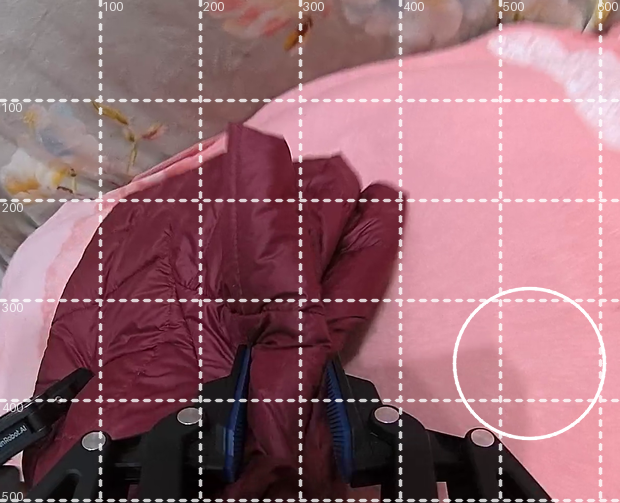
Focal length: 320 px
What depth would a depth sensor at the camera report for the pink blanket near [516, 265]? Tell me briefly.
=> I'd say 150 millimetres.
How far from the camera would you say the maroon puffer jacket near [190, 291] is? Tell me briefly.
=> I'd say 150 millimetres.
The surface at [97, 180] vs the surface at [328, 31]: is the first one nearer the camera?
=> no
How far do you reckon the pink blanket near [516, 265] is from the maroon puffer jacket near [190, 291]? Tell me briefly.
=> approx 173 millimetres
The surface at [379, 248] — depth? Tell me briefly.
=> It's roughly 171 millimetres from the lens.
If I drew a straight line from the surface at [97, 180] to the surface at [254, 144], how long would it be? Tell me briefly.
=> I get 524 millimetres.
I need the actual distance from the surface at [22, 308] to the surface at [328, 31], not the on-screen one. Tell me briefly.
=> Straight line: 637 millimetres.
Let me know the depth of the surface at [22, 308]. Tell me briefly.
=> Estimated at 372 millimetres.
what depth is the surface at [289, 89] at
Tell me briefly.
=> 418 millimetres or so.
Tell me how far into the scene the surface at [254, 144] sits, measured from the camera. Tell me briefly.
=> 135 millimetres or so.
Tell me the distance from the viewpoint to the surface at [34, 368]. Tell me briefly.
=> 322 millimetres or so.
